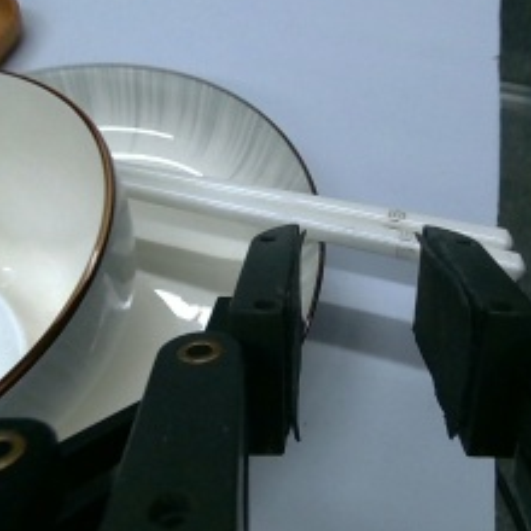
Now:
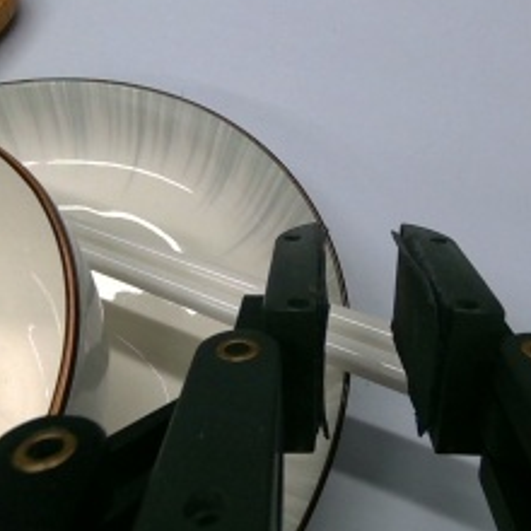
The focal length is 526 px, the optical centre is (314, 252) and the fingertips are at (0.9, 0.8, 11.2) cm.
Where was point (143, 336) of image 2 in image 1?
[166, 258]
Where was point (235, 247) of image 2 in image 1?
[232, 177]
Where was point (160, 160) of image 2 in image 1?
[156, 122]
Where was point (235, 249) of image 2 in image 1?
[233, 177]
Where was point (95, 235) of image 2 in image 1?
[127, 170]
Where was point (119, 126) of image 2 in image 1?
[119, 100]
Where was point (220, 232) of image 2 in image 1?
[215, 171]
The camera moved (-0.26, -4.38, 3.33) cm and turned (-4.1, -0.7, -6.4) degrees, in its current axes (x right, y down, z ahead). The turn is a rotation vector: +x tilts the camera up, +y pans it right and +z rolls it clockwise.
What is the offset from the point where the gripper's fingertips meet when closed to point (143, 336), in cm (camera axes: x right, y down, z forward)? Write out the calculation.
In image 1: (166, 258)
Lens distortion: small
Corrected for the turn = (166, 258) rotated by (4.1, 0.7, 6.4) degrees = (175, 204)
Shift in y = 204 − 336 = -132 px
Pixels from centre = 204 − 252 = -48 px
Depth = (focal length × move down − pixels from centre × move ahead) / shift = (526 × (-4.38) − (-48) × 3.33) / (-132) = (-2303.88 − (-159.84)) / (-132) = -2144.04 / (-132) = 16.2 cm
Right of the camera = (x − centre x) × depth / focal length = (143 − 314) × 16.2 / 526 = -5.3 cm
Down from the camera = (y − centre y) × depth / focal length = (336 − 252) × 16.2 / 526 = 2.6 cm
From the fingertips = (right, down, depth) − fingertips = (-5.3, 2.6, 16.2) − (0.9, 0.8, 11.2) = (-6.2, 1.8, 5.0) cm
Between the fingers? no
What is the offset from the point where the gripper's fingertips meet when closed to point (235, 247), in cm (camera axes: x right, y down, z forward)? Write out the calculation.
In image 1: (232, 177)
Lens distortion: small
Corrected for the turn = (232, 177) rotated by (4.1, 0.7, 6.4) degrees = (249, 130)
Shift in y = 130 − 247 = -117 px
Pixels from centre = 130 − 252 = -122 px
Depth = (focal length × move down − pixels from centre × move ahead) / shift = (526 × (-4.38) − (-122) × 3.33) / (-117) = (-2303.88 − (-406.26)) / (-117) = -1897.62 / (-117) = 16.2 cm
Right of the camera = (x − centre x) × depth / focal length = (235 − 314) × 16.2 / 526 = -2.4 cm
Down from the camera = (y − centre y) × depth / focal length = (247 − 252) × 16.2 / 526 = -0.2 cm
From the fingertips = (right, down, depth) − fingertips = (-2.4, -0.2, 16.2) − (0.9, 0.8, 11.2) = (-3.3, -1.0, 5.0) cm
Between the fingers? no
